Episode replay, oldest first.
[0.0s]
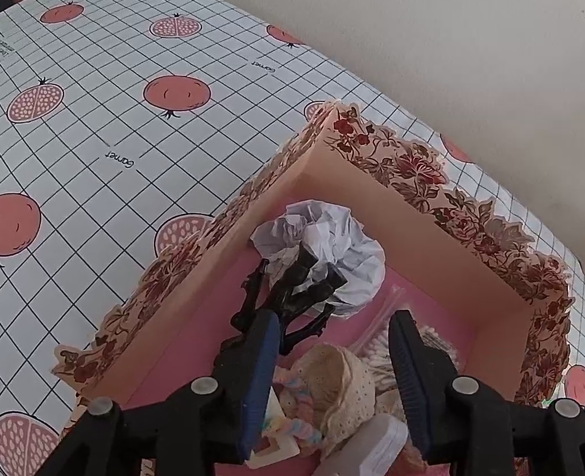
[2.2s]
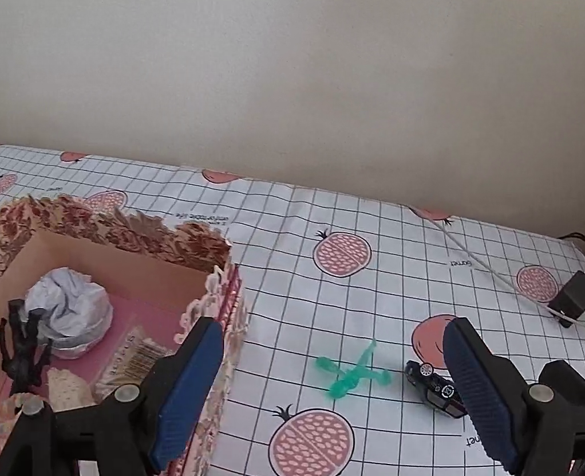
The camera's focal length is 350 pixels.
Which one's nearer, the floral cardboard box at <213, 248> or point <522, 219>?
The floral cardboard box at <213, 248>

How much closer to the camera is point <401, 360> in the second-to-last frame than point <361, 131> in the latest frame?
37 cm

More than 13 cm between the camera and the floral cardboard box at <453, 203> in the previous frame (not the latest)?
Yes

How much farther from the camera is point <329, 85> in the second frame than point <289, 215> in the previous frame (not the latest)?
18 cm

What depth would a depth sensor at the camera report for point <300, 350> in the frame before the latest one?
24 cm

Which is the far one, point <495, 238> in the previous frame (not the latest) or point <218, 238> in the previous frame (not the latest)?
Point <495, 238> in the previous frame (not the latest)

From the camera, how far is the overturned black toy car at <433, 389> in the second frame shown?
25 cm

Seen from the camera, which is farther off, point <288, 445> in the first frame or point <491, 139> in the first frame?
Point <491, 139> in the first frame

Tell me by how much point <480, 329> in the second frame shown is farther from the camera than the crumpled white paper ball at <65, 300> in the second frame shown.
6 cm

